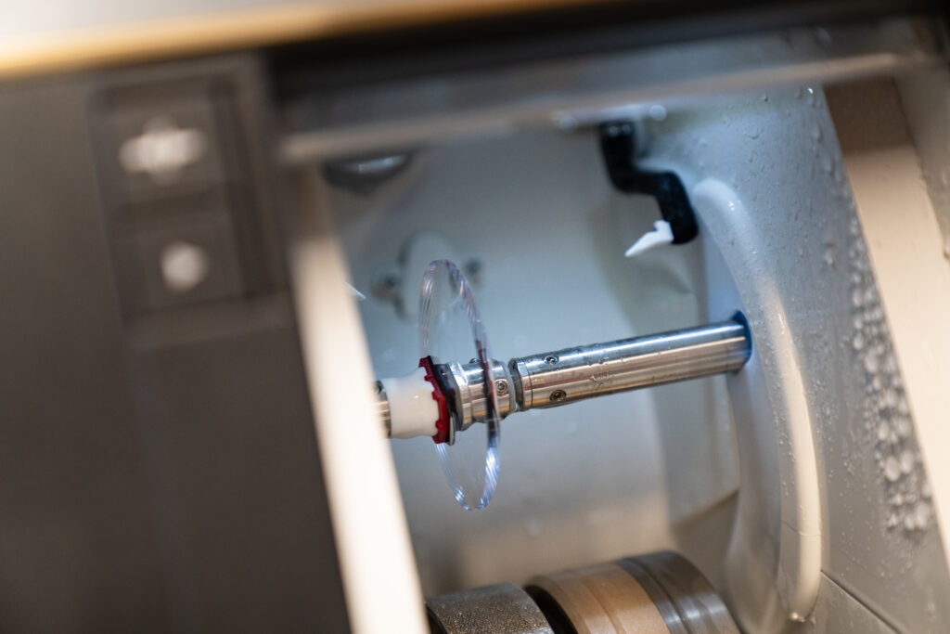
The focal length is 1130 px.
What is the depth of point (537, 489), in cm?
42.4
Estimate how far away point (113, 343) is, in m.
0.216
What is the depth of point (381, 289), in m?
0.421
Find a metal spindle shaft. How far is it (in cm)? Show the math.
Pixel: (574, 373)
Opposite edges: (380, 413), (751, 340)
Size in pixels = √((751 - 380)² + (413 - 340)²) = 378 px
Physical size ≈ 11.7 cm
Depth = focal length · physical size / size in pixels = 1130 · 11.7 / 378 = 35.0 cm
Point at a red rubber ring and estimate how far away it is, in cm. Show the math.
Pixel: (438, 400)
Opposite edges: (428, 356), (445, 441)
Size in pixels = √((445 - 428)² + (441 - 356)²) = 87 px
Physical size ≈ 2.6 cm
Depth = focal length · physical size / size in pixels = 1130 · 2.6 / 87 = 33.8 cm
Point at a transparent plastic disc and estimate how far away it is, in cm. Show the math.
Pixel: (461, 347)
Opposite edges: (442, 260), (481, 507)
Size in pixels = √((481 - 442)² + (507 - 260)²) = 250 px
Physical size ≈ 7.7 cm
Depth = focal length · physical size / size in pixels = 1130 · 7.7 / 250 = 34.8 cm
